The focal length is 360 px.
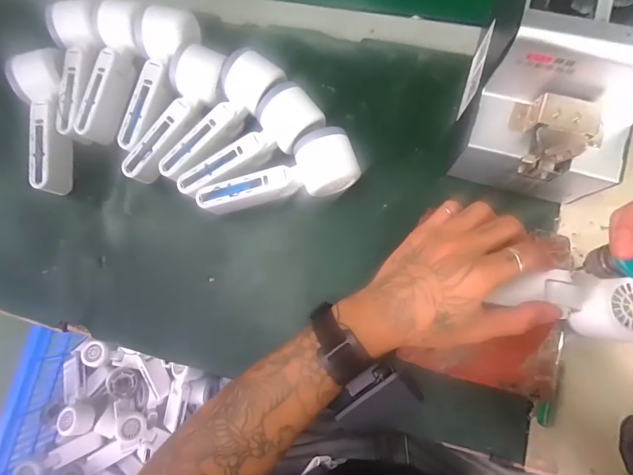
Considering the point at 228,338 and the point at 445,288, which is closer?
the point at 445,288

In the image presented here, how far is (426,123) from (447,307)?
8.62 inches

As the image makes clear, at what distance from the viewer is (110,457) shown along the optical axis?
71.8 centimetres

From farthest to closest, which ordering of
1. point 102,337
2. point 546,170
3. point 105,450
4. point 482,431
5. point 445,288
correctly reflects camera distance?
1. point 105,450
2. point 102,337
3. point 482,431
4. point 546,170
5. point 445,288

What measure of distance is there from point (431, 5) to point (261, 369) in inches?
28.05

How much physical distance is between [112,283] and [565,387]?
46.5cm

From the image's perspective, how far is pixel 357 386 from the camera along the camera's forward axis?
0.302 m

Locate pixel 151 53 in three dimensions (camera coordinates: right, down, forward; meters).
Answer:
(-0.180, -0.200, 0.382)

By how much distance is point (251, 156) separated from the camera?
36.6 cm

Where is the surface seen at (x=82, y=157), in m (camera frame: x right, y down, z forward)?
(-0.274, -0.094, 0.413)

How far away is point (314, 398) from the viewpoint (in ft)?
0.969

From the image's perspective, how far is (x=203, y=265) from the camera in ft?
1.268

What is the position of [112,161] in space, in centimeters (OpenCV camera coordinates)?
(-24.3, -9.1, 42.0)

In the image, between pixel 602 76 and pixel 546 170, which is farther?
pixel 546 170

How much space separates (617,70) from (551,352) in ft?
0.740

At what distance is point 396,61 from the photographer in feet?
1.330

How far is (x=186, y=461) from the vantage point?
0.279m

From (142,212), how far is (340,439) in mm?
374

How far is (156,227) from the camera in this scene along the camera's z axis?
1.291ft

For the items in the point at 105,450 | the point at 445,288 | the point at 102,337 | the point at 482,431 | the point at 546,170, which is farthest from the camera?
the point at 105,450

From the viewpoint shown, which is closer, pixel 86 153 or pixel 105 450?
pixel 86 153

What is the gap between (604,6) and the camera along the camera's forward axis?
0.266 m

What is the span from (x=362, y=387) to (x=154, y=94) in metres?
0.356
